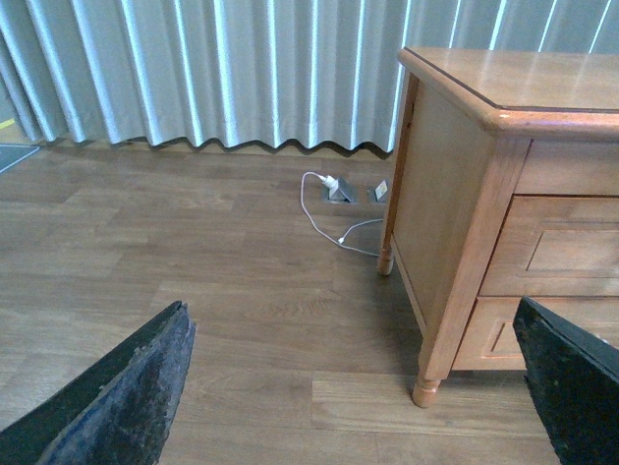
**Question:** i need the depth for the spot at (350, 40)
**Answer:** ~1370 millimeters

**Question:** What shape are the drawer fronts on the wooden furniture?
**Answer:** The drawer fronts are rectangular.

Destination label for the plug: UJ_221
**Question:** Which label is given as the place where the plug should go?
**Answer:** UJ_221

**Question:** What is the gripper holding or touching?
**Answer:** Nothing

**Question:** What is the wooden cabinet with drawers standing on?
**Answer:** The wooden cabinet is standing on the wood-look floor.

